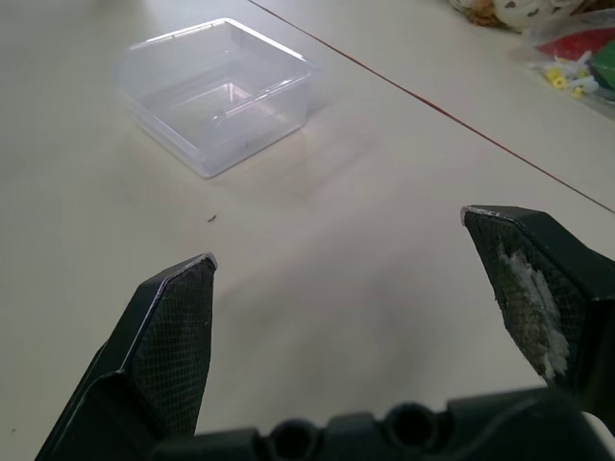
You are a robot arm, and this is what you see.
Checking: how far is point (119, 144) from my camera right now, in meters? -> ~0.224 m
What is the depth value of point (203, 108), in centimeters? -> ~26.5 cm
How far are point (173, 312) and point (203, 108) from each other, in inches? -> ~8.6 in
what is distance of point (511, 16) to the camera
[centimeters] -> ~36.3 cm
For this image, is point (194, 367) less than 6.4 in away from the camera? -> yes
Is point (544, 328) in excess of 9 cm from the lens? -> no
